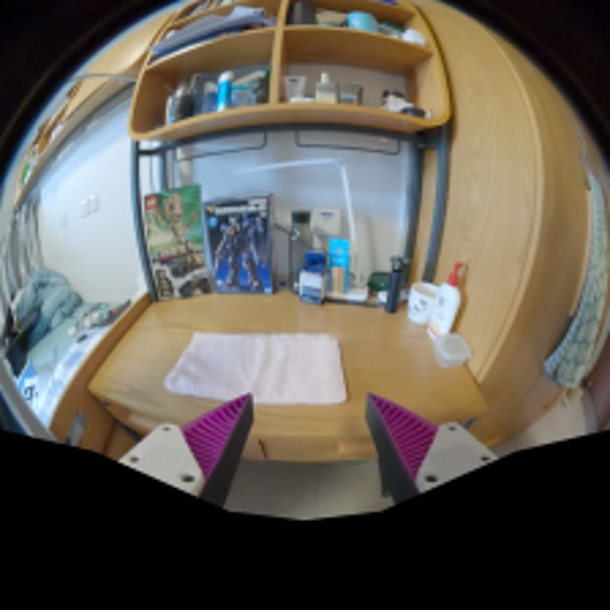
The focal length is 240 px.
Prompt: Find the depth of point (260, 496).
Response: It's about 82.9 cm away.

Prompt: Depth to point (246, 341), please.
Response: Roughly 53.9 cm.

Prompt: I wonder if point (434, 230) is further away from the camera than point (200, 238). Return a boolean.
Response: false

